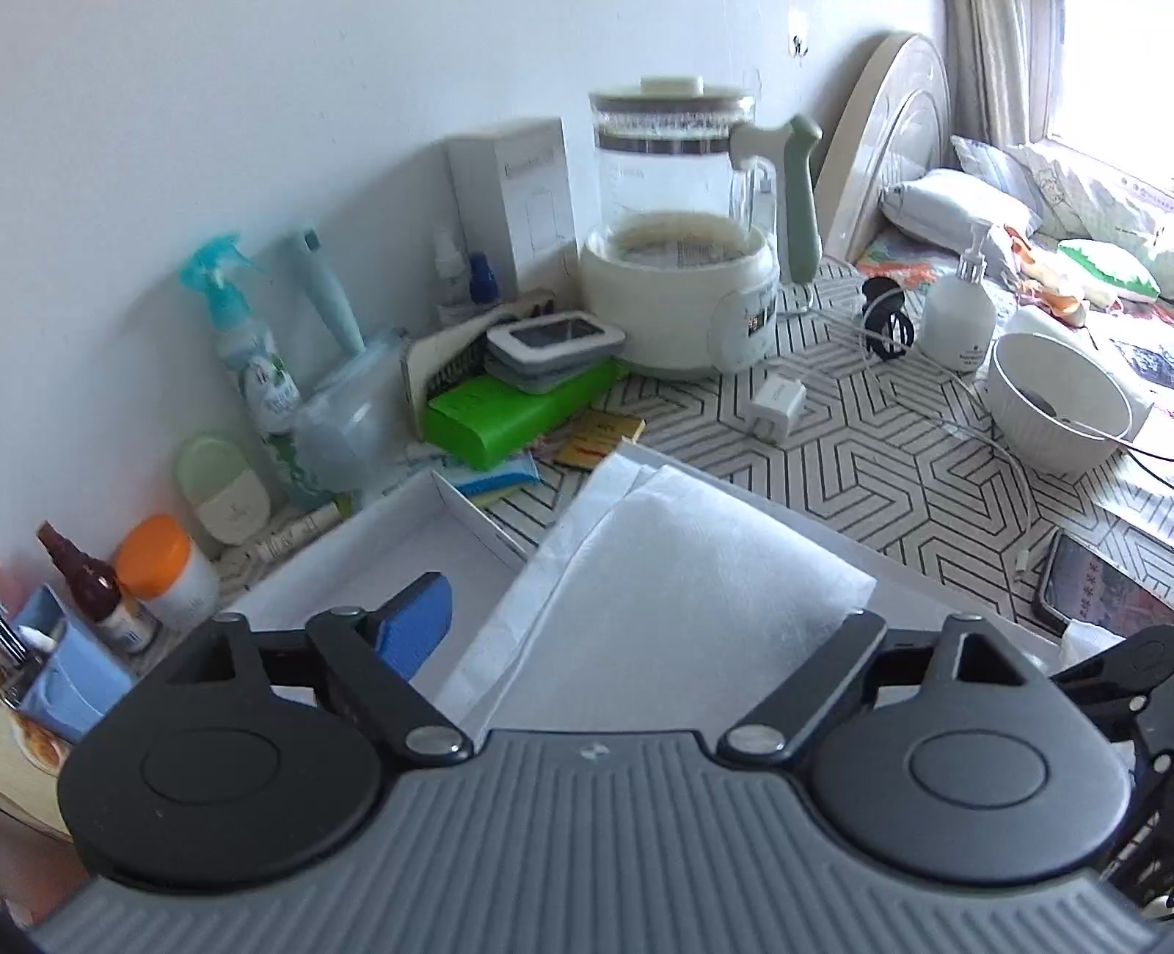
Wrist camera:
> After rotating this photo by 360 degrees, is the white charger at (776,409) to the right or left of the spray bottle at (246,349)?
Right.
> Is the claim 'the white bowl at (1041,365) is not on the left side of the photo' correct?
Yes.
